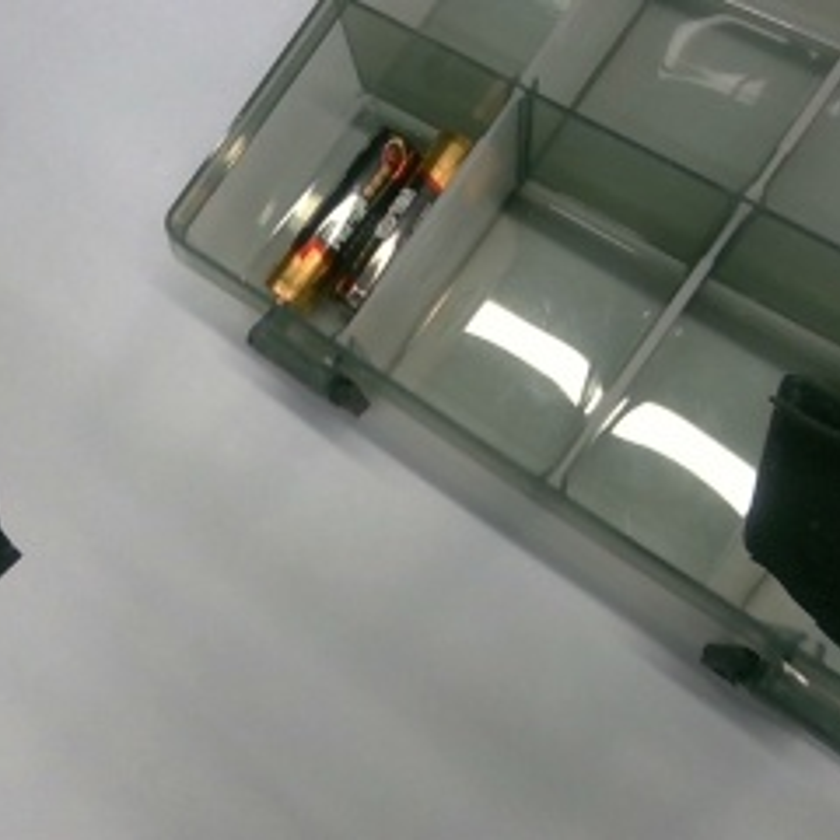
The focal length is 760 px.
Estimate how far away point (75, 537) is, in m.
0.20
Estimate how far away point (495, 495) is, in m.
0.18
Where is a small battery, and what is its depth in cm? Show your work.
Position in the image: (390, 225)
Opposite edges: (340, 296), (455, 133)
Span in pixels = sqrt((455 - 340)**2 + (296 - 133)**2) = 199 px
True span ~ 4.8 cm
Depth = focal length * true span / span in pixels = 760 * 4.8 / 199 = 18.3 cm
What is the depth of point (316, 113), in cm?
18.5
